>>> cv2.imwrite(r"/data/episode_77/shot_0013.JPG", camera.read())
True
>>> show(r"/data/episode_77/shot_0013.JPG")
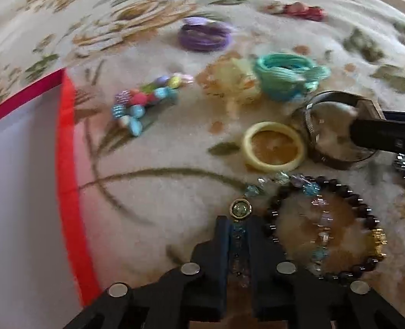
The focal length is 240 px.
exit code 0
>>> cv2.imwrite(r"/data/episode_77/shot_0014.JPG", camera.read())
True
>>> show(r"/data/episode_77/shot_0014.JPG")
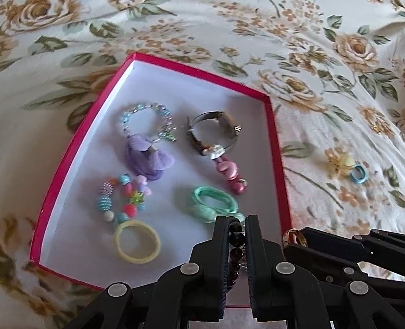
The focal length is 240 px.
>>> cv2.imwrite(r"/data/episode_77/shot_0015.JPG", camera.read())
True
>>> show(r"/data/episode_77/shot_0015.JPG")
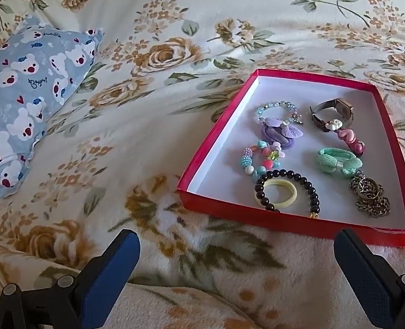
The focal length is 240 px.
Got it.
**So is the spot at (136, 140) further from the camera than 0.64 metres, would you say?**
no

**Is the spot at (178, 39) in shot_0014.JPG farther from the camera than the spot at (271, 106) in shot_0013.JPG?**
yes

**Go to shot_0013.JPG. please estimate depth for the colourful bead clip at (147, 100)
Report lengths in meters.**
0.164 metres

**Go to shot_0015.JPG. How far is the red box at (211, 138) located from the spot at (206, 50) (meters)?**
0.384 metres

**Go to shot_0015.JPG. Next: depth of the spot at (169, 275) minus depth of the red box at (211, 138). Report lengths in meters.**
-0.061 metres

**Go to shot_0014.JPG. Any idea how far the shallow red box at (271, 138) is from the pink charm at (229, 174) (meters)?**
0.094 metres

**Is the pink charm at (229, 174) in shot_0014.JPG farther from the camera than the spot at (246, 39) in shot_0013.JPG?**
yes

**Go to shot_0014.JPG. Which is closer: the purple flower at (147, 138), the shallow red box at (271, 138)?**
the purple flower

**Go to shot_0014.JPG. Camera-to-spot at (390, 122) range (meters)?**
0.513 metres

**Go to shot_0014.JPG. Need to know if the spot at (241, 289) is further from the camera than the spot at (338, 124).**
no

